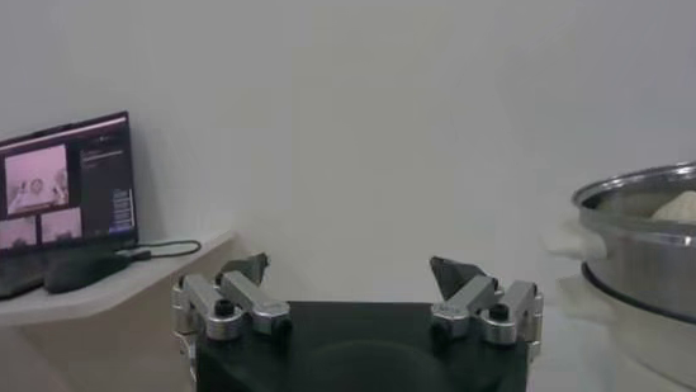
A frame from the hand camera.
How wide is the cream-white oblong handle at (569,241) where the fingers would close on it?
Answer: approx. 55 mm
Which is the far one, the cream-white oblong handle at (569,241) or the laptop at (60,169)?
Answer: the laptop
